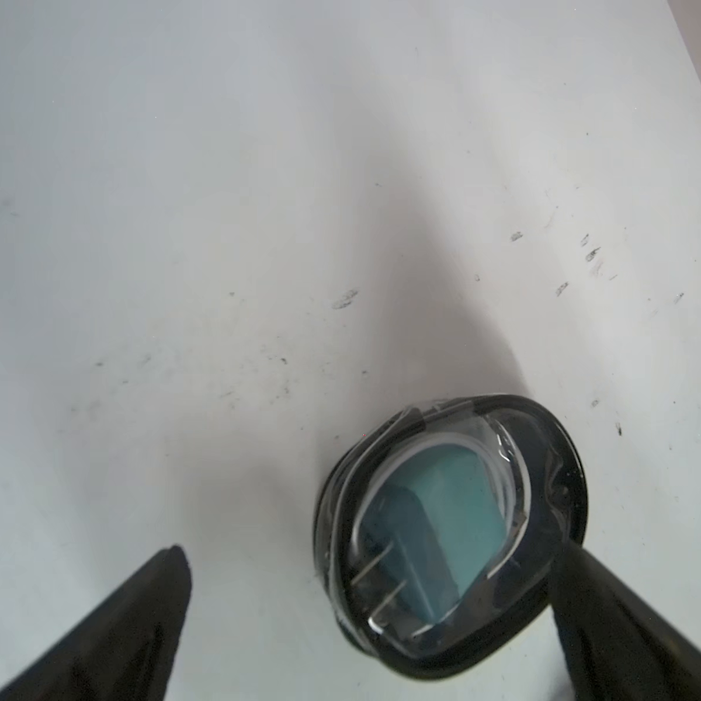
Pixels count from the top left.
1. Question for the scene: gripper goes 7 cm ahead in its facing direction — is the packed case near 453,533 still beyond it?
No.
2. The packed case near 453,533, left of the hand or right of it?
Right.
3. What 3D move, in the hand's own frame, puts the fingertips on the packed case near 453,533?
2.9 cm to the right, then 2.7 cm down, then 3.0 cm forward.
